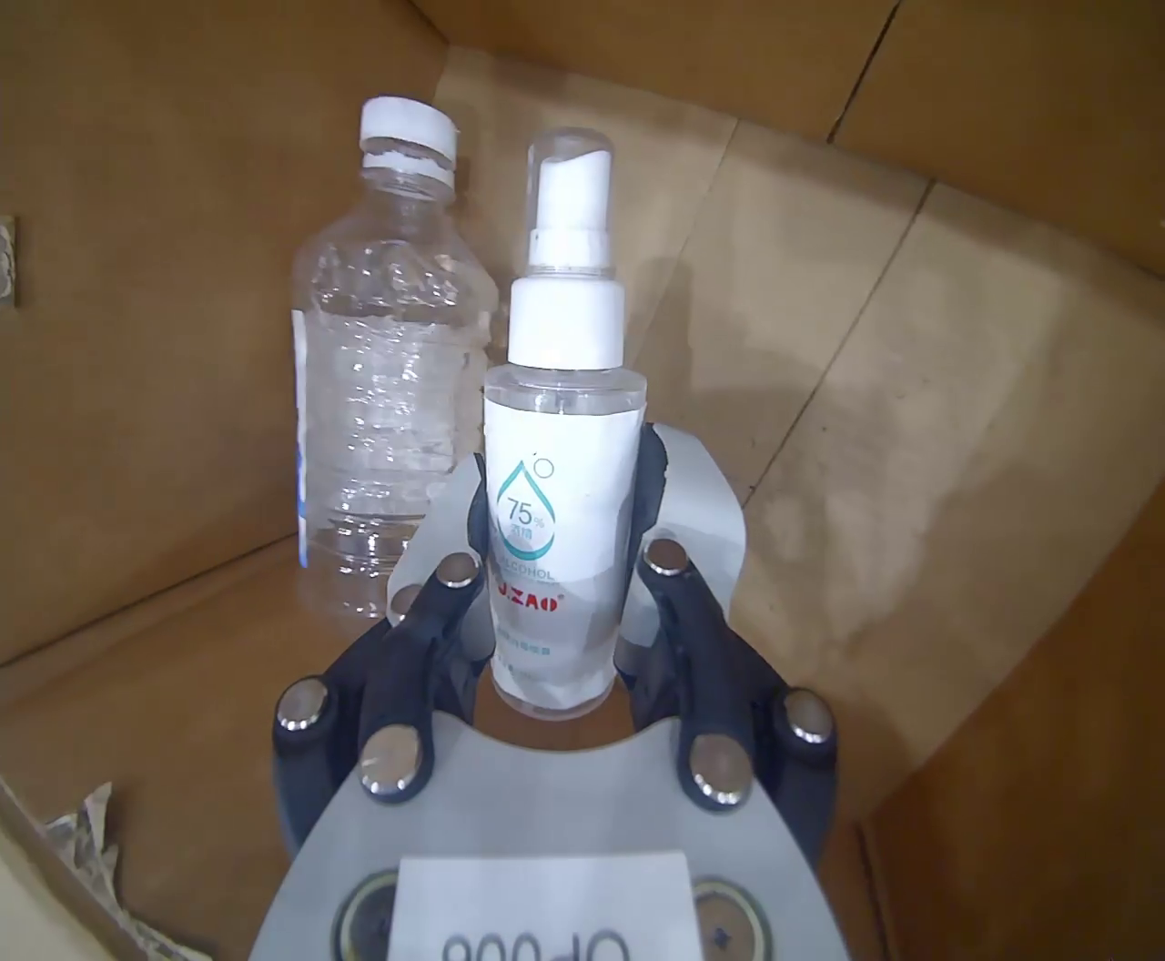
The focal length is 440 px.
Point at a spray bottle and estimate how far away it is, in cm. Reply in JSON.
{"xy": [564, 409], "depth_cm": 8.7}
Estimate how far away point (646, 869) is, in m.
0.05
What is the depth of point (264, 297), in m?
0.14
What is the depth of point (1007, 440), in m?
0.13
